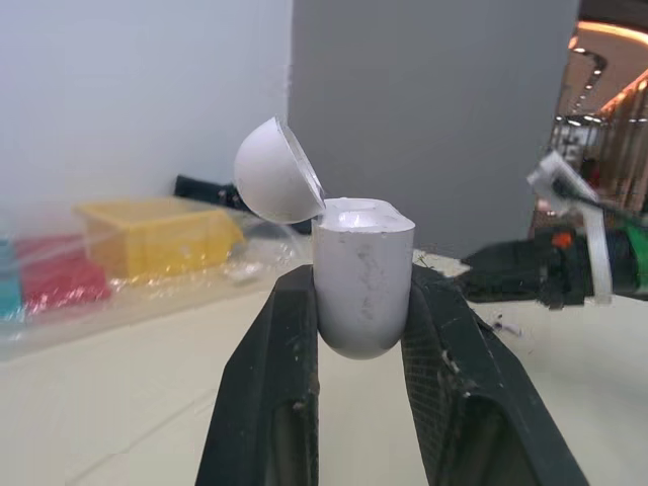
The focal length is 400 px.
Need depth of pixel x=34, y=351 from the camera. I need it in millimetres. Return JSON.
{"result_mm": 304}

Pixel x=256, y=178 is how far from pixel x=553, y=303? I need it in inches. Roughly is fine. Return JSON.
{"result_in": 11}

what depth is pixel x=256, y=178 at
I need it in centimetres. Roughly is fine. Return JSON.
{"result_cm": 8}

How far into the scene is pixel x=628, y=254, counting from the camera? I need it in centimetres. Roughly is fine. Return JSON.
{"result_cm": 25}

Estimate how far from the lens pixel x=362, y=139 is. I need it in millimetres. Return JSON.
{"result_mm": 833}

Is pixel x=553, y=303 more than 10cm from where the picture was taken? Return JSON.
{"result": true}

